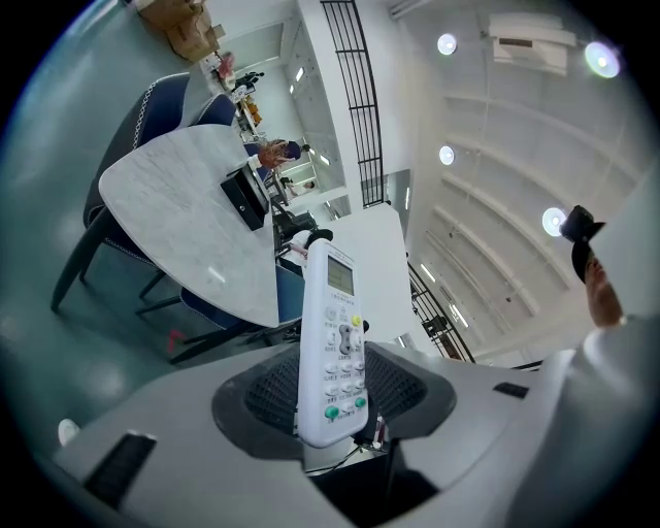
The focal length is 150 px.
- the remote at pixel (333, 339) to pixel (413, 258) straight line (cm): 802
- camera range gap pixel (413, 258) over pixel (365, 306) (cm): 413
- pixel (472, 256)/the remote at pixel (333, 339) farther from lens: pixel (472, 256)
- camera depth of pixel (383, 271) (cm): 325
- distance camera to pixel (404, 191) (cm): 507
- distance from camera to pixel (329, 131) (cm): 330
